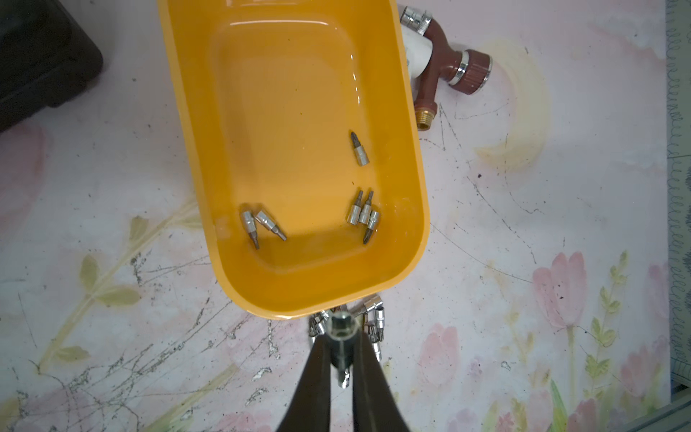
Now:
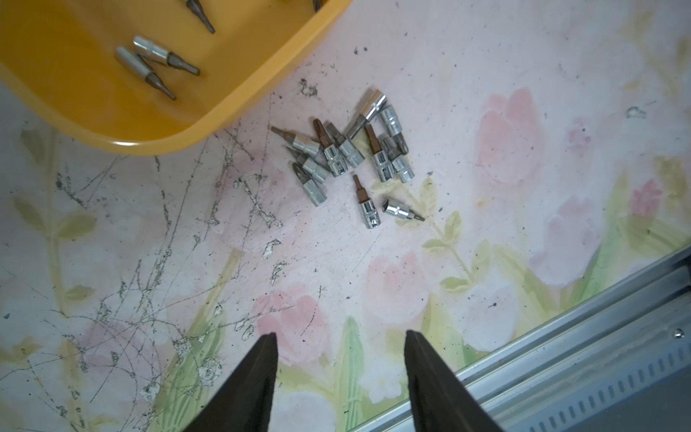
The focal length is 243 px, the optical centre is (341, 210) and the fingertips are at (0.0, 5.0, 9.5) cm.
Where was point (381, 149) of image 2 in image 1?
[368, 333]
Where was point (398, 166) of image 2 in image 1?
[376, 348]
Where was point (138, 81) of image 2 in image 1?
[243, 229]
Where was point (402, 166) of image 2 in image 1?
[377, 349]
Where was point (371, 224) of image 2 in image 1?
[343, 384]
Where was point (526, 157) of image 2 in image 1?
[446, 369]
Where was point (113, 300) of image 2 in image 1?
[99, 372]
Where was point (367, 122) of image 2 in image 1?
[366, 312]
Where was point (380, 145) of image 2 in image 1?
[368, 328]
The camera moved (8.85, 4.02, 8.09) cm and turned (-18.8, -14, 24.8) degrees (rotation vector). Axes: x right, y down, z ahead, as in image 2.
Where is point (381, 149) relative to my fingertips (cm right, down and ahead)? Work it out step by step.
In image 1: (368, 333)
Lens distortion: small
Without the rotation = (368, 333) rotated by (18.8, 14, -24.8) degrees = (457, 218)
Shift in x = 457 - 381 = 76 px
Pixels from centre = 457 - 341 = 116 px
Depth = (focal length * move right - pixels from centre * move ahead) / shift = (243 * 8.85 - 116 * 8.09) / 76 = (2150.55 - 938.44) / 76 = 1212.11 / 76 = 15.9 cm
Right of the camera ≈ 2.7 cm
Down from the camera ≈ -3.7 cm
Offset = (right, down, depth) - fingertips = (2.7, -3.7, 15.9) - (0.0, 5.0, 9.5) = (2.7, -8.7, 6.4) cm
If I closed now, would that point be between the fingertips? no
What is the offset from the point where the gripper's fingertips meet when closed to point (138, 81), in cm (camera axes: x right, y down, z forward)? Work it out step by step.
In image 1: (243, 229)
Lens distortion: small
Without the rotation = (243, 229) rotated by (18.8, 14, -24.8) degrees = (305, 177)
Shift in x = 305 - 138 = 167 px
Pixels from centre = 305 - 341 = -36 px
Depth = (focal length * move right - pixels from centre * move ahead) / shift = (243 * 8.85 - (-36) * 8.09) / 167 = (2150.55 - (-291.24)) / 167 = 2441.79 / 167 = 14.6 cm
Right of the camera ≈ -12.2 cm
Down from the camera ≈ -7.3 cm
Offset = (right, down, depth) - fingertips = (-12.2, -7.3, 14.6) - (0.0, 5.0, 9.5) = (-12.2, -12.3, 5.1) cm
If I closed now, would that point be between the fingertips? no
